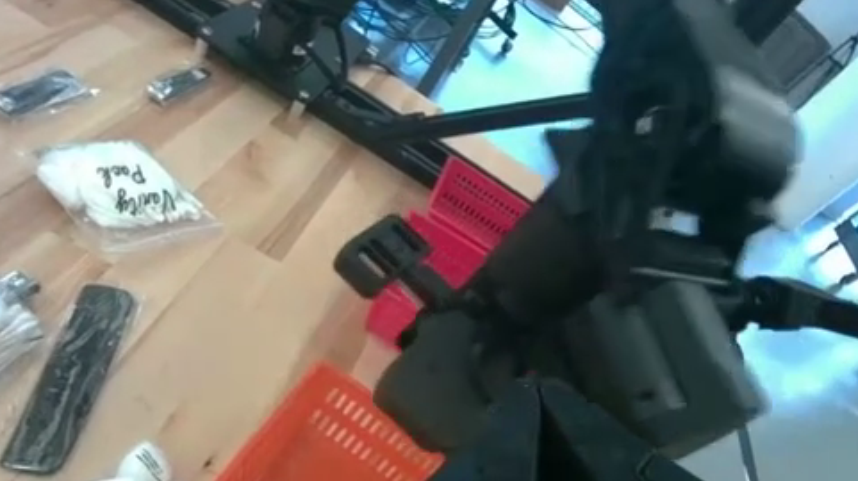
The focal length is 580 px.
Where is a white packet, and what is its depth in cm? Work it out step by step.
Pixel: (132, 207)
Endpoints: (86, 234), (158, 162)
Size in pixels = sqrt((158 - 86)**2 + (234 - 162)**2) = 102 px
True size ~ 7.5 cm
Depth = focal length * true size / size in pixels = 580 * 7.5 / 102 = 42.6 cm
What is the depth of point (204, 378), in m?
0.376
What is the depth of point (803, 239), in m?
4.483
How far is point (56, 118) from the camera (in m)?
0.434
